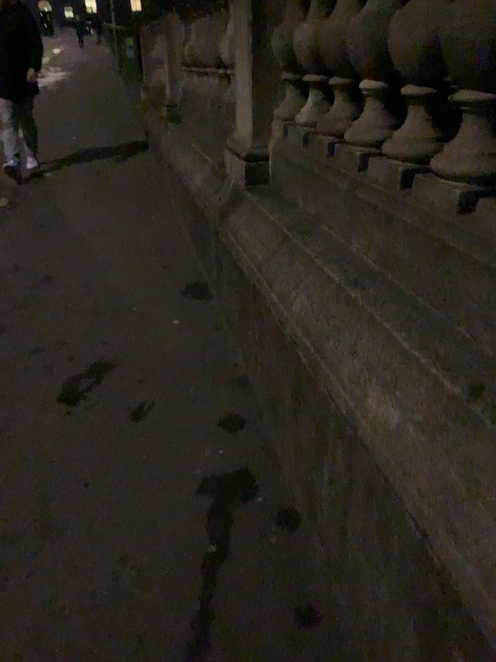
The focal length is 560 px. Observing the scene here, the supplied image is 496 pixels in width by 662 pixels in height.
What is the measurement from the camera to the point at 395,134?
1500 mm

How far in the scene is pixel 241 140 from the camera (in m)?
2.40

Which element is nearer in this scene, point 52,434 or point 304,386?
point 304,386

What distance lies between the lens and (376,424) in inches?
42.5

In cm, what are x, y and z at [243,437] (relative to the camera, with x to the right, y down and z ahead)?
(-1, 38, 200)

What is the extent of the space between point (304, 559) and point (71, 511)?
729 mm

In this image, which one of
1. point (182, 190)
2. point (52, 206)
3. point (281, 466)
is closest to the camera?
point (281, 466)

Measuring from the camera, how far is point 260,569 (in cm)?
151

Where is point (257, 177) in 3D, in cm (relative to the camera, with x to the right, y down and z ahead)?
(4, -65, 236)

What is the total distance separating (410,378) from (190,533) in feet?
2.92

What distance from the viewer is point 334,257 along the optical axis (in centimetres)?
160

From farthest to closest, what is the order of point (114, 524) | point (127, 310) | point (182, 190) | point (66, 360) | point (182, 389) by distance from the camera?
point (182, 190), point (127, 310), point (66, 360), point (182, 389), point (114, 524)

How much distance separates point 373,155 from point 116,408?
131cm

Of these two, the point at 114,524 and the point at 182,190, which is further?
the point at 182,190

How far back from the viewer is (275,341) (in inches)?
67.5

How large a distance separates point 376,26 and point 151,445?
4.81 ft

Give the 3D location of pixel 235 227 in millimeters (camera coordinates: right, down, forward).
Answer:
(-49, -422, 2288)

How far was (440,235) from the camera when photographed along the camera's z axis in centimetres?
116

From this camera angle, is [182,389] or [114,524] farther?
[182,389]

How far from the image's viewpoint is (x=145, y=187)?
15.6ft

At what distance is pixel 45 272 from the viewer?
11.0 feet

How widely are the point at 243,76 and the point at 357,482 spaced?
1.82 m

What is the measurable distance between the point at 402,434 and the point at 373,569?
1.03 feet
